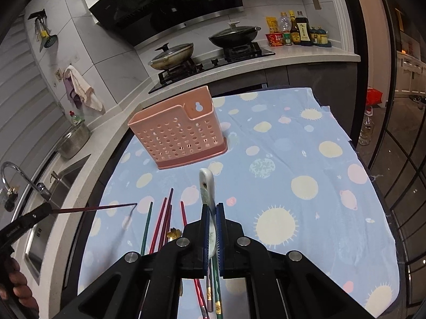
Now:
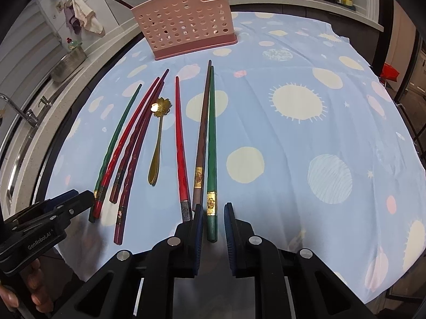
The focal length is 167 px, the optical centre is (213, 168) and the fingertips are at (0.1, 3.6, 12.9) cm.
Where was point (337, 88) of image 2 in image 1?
[312, 197]
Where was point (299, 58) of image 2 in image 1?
[280, 168]
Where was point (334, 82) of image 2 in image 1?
[310, 190]
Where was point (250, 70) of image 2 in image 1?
[239, 194]
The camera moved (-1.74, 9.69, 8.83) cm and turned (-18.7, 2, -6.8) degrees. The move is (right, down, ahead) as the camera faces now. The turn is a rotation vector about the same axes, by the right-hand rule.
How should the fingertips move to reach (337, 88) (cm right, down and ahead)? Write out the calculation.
Same point in image 1: (312, 197)
Lens distortion: too large to triangulate
Estimated depth ≈ 15.9 cm
Right of the camera ≈ 16.9 cm
Down from the camera ≈ -10.9 cm
Offset = (right, down, depth) − fingertips = (16.9, -10.9, 15.9) − (0.1, 3.6, 12.9) = (16.8, -14.5, 3.0) cm
If I closed now, would that point be between the fingertips? no
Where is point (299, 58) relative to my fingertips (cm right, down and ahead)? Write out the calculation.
Same point in image 1: (280, 168)
Lens distortion: too large to triangulate
Estimated depth ≈ 20.1 cm
Right of the camera ≈ 14.1 cm
Down from the camera ≈ -18.0 cm
Offset = (right, down, depth) − fingertips = (14.1, -18.0, 20.1) − (0.1, 3.6, 12.9) = (14.0, -21.6, 7.2) cm
If I closed now, would that point be between the fingertips? no
